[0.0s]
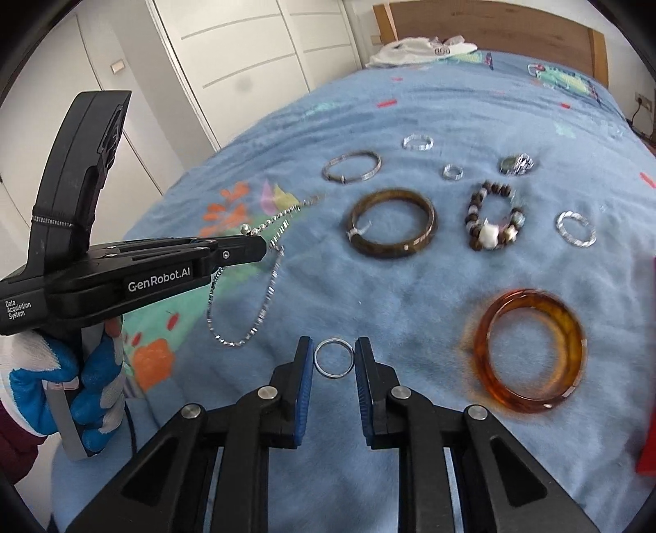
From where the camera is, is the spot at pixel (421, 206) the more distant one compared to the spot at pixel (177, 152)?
no
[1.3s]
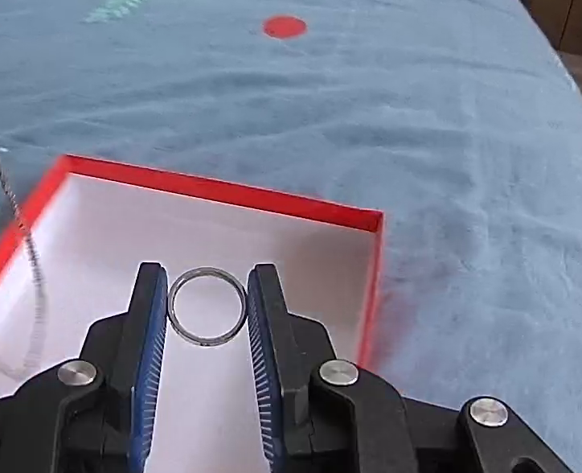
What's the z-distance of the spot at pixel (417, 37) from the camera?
approximately 47.1 cm
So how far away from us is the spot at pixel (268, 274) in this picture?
approximately 11.6 cm
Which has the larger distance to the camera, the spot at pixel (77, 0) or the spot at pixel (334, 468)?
the spot at pixel (77, 0)
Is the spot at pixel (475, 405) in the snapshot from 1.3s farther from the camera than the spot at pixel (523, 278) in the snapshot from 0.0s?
no
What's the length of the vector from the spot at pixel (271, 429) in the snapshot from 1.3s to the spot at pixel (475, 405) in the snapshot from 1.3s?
approximately 3.4 cm
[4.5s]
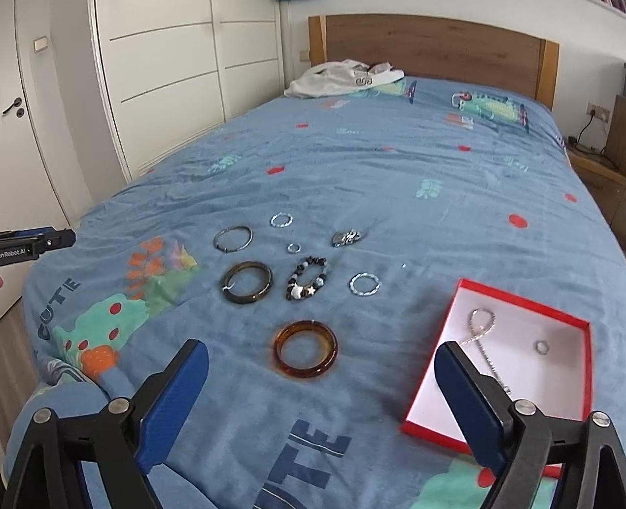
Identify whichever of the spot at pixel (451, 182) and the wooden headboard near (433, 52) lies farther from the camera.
the wooden headboard near (433, 52)
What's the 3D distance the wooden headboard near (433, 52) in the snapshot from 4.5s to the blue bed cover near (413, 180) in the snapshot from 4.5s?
approximately 134.5 cm
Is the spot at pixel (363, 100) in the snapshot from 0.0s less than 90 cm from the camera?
yes
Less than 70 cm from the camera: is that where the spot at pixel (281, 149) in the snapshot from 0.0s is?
yes
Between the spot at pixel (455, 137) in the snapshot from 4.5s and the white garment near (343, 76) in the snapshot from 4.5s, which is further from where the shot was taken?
the white garment near (343, 76) in the snapshot from 4.5s
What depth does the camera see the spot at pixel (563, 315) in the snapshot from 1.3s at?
approximately 26.9 cm
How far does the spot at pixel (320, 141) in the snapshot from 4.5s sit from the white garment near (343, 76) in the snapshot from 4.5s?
approximately 80.4 cm
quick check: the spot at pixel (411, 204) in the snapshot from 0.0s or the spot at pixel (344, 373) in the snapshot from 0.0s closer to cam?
the spot at pixel (344, 373) in the snapshot from 0.0s
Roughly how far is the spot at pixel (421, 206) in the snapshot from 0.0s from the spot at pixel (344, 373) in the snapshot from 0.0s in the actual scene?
approximately 14.9 cm
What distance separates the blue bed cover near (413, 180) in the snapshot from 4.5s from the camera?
approximately 63.5 cm
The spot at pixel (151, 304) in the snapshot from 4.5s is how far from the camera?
approximately 41.8 cm
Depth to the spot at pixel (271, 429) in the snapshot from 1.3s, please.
approximately 8.0 cm
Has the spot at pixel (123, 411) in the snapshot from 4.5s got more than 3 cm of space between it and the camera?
yes
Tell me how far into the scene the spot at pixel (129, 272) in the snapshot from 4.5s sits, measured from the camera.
approximately 47.6 cm
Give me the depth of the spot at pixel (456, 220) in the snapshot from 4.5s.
approximately 51.2 cm
